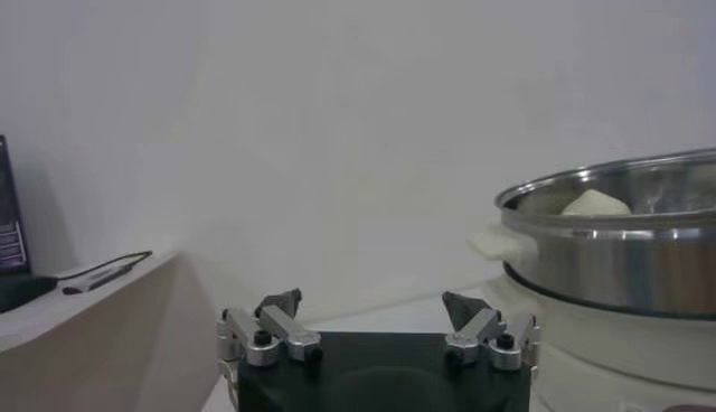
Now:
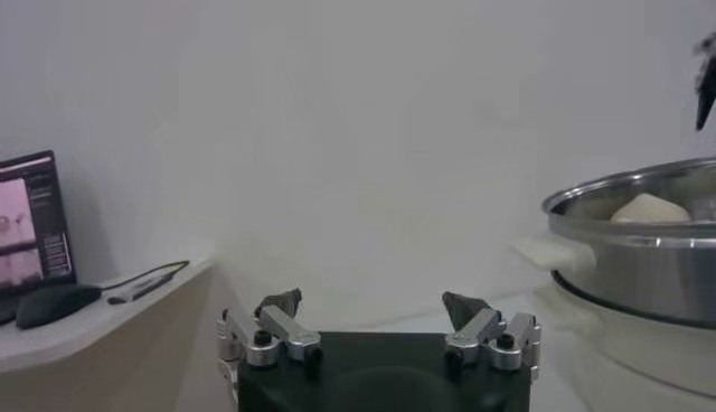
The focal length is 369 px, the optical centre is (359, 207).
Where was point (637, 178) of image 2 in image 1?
[584, 175]
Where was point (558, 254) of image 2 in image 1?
[506, 246]
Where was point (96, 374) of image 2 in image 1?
[54, 368]
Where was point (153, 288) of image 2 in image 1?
[112, 278]
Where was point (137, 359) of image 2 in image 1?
[97, 352]
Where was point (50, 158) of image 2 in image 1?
[2, 143]
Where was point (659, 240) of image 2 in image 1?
[595, 232]
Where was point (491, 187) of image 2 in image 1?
[456, 182]
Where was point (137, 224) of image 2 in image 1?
[98, 213]
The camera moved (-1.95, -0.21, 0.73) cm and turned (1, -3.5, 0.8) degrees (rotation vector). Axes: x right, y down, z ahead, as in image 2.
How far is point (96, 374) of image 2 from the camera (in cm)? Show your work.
Same point in image 1: (54, 368)
Lens distortion: small
Corrected for the turn = (54, 368) rotated by (-1, 3.5, -0.8) degrees = (90, 372)
Shift in x = 90 − 96 = -6 px, too small to triangulate
Depth ≈ 76.8 cm
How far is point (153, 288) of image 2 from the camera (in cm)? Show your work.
Same point in image 1: (112, 278)
Lens distortion: small
Corrected for the turn = (112, 278) rotated by (-1, 3.5, -0.8) degrees = (144, 285)
Shift in x = 144 − 153 = -9 px, too small to triangulate
Depth ≈ 52.2 cm
